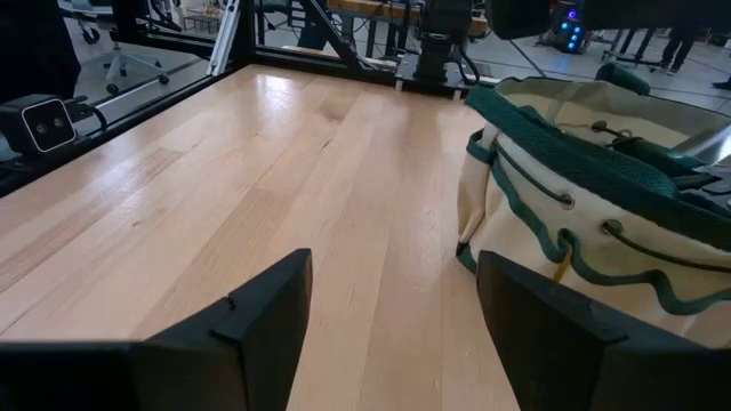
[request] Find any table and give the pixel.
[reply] (393,268)
